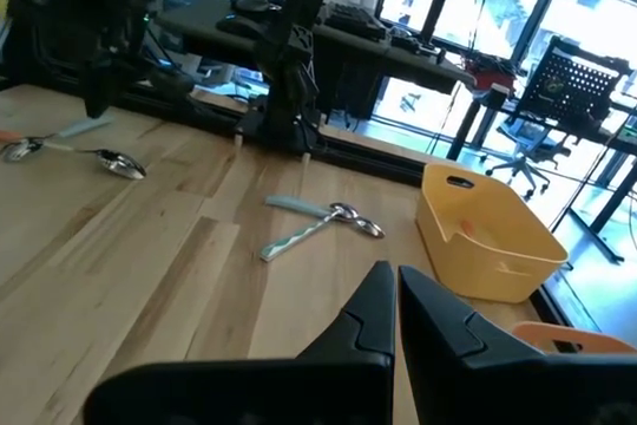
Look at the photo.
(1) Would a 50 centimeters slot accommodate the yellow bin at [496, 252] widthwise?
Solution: yes
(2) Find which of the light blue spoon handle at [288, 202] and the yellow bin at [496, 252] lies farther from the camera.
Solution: From the camera's viewpoint, the farther of the light blue spoon handle at [288, 202] and the yellow bin at [496, 252] is the light blue spoon handle.
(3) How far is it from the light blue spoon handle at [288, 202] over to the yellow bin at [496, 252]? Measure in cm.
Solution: A straight line from the light blue spoon handle at [288, 202] to the yellow bin at [496, 252] would be 25.8 centimeters long.
